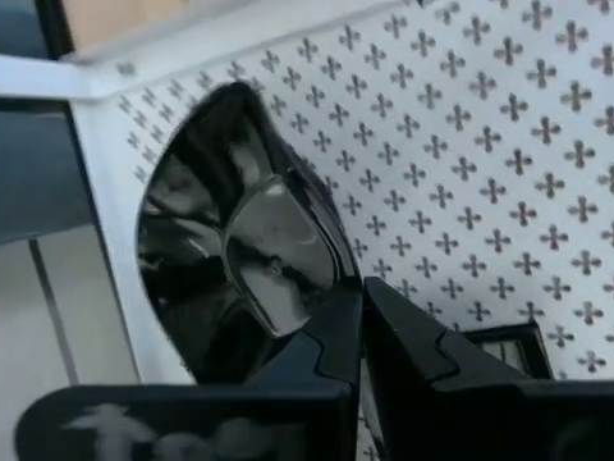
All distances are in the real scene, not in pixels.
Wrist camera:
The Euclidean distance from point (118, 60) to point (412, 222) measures 6 in.
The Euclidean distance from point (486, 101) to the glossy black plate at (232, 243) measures 4 in.
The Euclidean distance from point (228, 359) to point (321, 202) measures 3 in.
